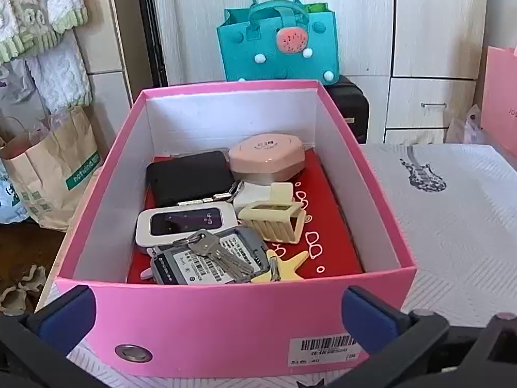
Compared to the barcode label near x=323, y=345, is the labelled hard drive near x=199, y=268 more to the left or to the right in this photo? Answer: Left
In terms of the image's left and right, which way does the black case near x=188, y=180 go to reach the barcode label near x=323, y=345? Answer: Right
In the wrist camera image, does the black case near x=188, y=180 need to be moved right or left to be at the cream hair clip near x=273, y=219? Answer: Right
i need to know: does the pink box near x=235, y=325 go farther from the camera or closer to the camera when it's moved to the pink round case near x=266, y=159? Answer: Farther
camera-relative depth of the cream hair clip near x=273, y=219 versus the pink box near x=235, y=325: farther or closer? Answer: Farther
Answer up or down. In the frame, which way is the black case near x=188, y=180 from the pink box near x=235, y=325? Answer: Up
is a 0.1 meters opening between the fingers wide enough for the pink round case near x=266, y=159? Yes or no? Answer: Yes
